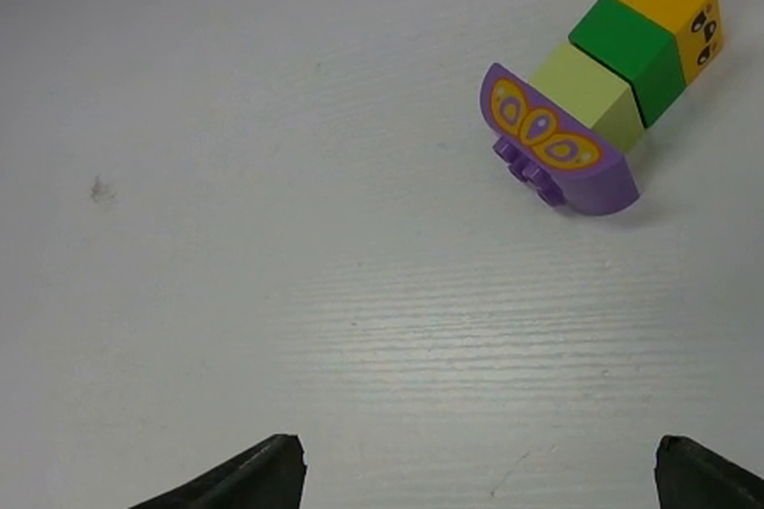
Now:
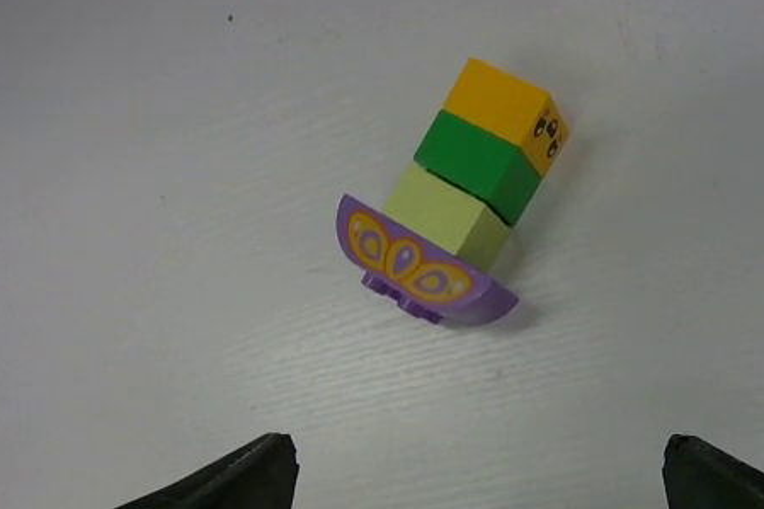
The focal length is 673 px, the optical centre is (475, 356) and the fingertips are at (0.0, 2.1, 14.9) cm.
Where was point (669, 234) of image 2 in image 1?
out of view
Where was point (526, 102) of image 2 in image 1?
out of view
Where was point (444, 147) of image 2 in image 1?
[600, 28]
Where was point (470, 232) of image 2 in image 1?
[608, 109]
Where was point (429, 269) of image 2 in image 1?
[562, 139]
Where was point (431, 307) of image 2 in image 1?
[555, 177]
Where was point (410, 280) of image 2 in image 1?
[542, 146]
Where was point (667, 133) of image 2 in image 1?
out of view
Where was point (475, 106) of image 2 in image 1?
out of view
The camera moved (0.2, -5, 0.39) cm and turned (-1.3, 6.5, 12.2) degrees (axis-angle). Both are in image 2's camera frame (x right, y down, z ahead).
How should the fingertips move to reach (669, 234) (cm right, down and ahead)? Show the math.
In image 1: out of view, so can't triangulate
Depth ≈ 22.3 cm
Right of the camera = (x − centre x) × depth / focal length = (669 − 475) × 22.3 / 673 = 6.4 cm
Down from the camera = (y − centre y) × depth / focal length = (234 − 356) × 22.3 / 673 = -4.0 cm
Offset = (right, down, depth) − fingertips = (6.4, -4.0, 22.3) − (0.0, 2.1, 14.9) = (6.4, -6.1, 7.4) cm
Would closing now pinch that exact spot? no
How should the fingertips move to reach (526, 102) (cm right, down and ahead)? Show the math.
In image 1: out of view, so can't triangulate
Depth ≈ 21.0 cm
Right of the camera = (x − centre x) × depth / focal length = (526 − 475) × 21.0 / 673 = 1.6 cm
Down from the camera = (y − centre y) × depth / focal length = (102 − 356) × 21.0 / 673 = -7.9 cm
Offset = (right, down, depth) − fingertips = (1.6, -7.9, 21.0) − (0.0, 2.1, 14.9) = (1.6, -10.0, 6.1) cm
Would closing now pinch that exact spot? no
